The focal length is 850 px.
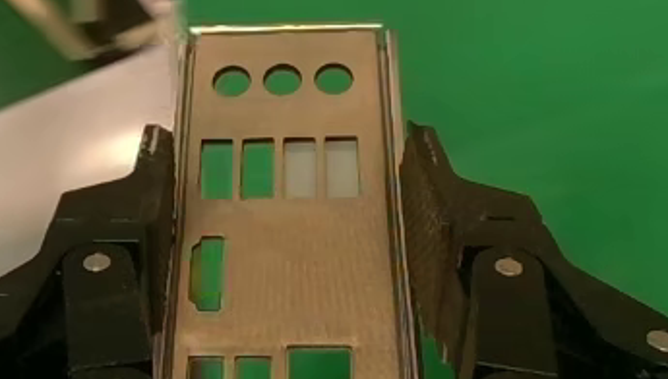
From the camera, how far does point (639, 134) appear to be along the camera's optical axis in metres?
0.505

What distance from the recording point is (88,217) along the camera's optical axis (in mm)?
133

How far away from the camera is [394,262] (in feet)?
0.521

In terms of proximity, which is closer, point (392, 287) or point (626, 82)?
point (392, 287)

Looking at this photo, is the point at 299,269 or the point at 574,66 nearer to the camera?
the point at 299,269

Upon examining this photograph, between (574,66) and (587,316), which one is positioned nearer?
(587,316)

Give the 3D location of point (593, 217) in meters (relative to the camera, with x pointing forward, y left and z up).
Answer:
(0.491, -0.144, -0.015)

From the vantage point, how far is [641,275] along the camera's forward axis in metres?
0.469

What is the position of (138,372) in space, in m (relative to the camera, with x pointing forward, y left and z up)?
(0.098, 0.023, -0.021)

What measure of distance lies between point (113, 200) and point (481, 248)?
6.0 centimetres

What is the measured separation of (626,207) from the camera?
0.488m

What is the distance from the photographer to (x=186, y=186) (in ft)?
0.543

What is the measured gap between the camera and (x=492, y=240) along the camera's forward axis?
0.131m

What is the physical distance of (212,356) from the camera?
0.148 metres

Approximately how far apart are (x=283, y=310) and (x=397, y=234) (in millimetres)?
26

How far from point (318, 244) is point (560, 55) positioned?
1.386 feet

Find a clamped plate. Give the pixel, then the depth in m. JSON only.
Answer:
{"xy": [281, 292], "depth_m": 0.155}
